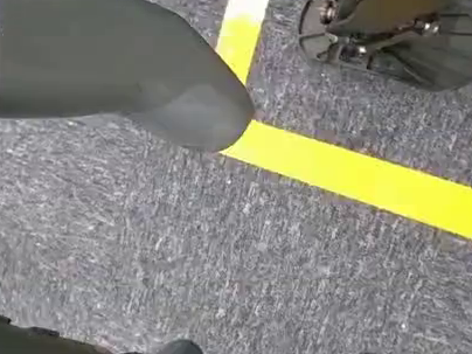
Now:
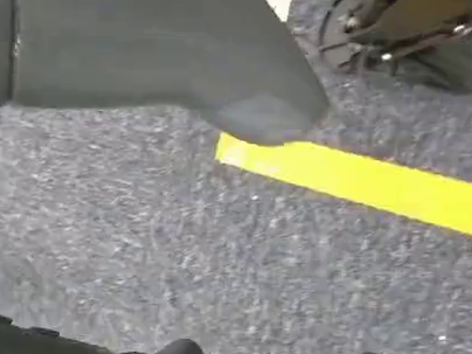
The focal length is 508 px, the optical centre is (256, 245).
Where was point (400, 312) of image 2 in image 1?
[365, 299]
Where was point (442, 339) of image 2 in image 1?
[403, 327]
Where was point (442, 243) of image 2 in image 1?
[408, 234]
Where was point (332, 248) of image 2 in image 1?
[303, 234]
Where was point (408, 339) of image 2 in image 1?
[371, 326]
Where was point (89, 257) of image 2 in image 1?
[62, 234]
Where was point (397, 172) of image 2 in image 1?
[369, 163]
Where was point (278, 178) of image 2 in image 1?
[253, 163]
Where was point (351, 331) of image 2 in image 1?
[317, 316]
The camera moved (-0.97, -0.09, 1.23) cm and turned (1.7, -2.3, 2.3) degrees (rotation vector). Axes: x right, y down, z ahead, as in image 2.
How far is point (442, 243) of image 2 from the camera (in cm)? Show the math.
Same point in image 1: (408, 234)
Lens distortion: small
Without the rotation = (408, 234) rotated by (-1.7, 2.3, -2.3) degrees = (430, 242)
Parallax in x = 430 - 442 = -12 px
Pixels from centre = 430 - 256 = 174 px
Depth = (focal length · move right - pixels from centre · move ahead) / parallax = (508 · (-0.97) - 174 · 1.23) / (-12) = (-492.76 - 214.02) / (-12) = -706.78 / (-12) = 58.9 cm
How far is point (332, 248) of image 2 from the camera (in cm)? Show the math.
Same point in image 1: (303, 234)
Lens distortion: small
Without the rotation = (303, 234) rotated by (-1.7, 2.3, -2.3) degrees = (323, 247)
Parallax in x = 323 - 332 = -9 px, too small to triangulate
Depth ≈ 64.6 cm
